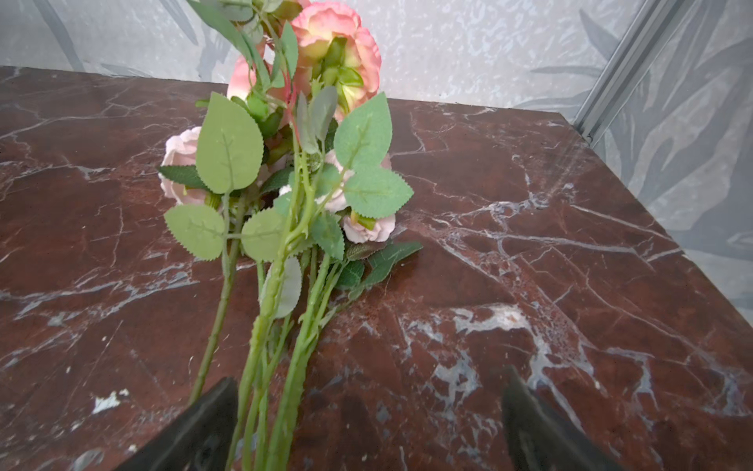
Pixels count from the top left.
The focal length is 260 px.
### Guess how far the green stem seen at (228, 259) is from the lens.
From where the picture was taken, the green stem seen at (228, 259) is about 6.0 in away.

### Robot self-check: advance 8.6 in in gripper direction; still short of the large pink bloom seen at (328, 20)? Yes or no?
No.

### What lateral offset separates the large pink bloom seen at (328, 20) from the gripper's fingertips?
The arm's lateral step to align the jaws with the large pink bloom seen at (328, 20) is 1.2 in left.

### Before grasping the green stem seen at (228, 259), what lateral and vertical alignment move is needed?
The in-plane displacement between the gripper axis and the green stem seen at (228, 259) amounts to 3.2 in left and 0.4 in up.

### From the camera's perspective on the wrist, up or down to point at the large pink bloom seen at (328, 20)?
In the gripper's camera frame, the direction toward the large pink bloom seen at (328, 20) is up.

